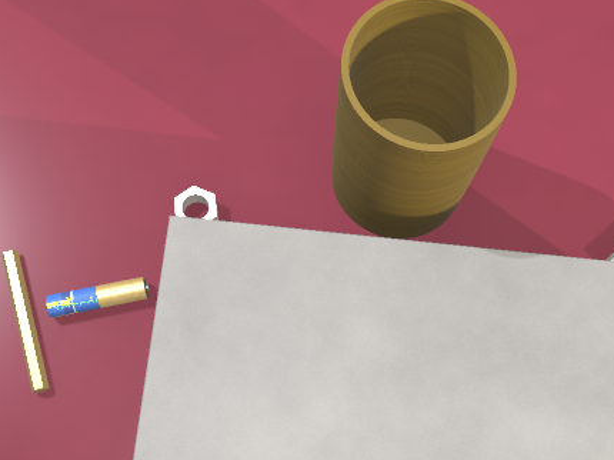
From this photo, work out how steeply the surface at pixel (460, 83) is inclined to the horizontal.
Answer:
About 89 deg
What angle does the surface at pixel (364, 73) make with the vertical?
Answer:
About 0 deg
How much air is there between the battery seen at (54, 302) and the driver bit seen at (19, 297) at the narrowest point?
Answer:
About 0.7 centimeters
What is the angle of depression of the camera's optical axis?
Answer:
About 71 deg
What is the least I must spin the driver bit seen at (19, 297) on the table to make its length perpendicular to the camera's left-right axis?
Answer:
About 20 deg
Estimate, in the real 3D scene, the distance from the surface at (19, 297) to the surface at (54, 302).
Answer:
About 1.8 centimeters
